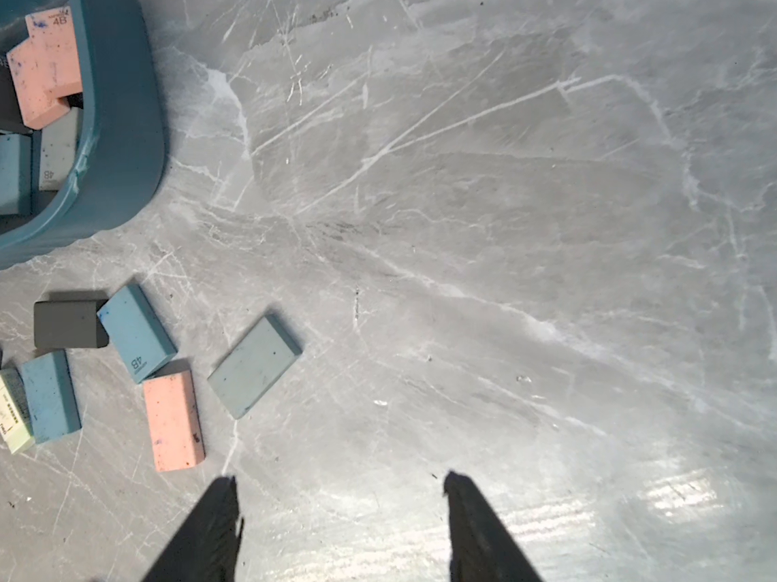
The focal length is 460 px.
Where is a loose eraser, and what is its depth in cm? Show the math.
Pixel: (136, 340)
Edge pixels: (113, 294), (158, 370)
Size in pixels = √((158 − 113)² + (370 − 294)²) = 88 px
Physical size ≈ 4.6 cm
Distance = focal length × physical size ÷ size in pixels = 460 × 4.6 ÷ 88 = 24.0 cm
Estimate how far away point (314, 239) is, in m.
0.229
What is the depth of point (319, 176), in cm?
23.0
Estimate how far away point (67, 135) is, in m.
0.259
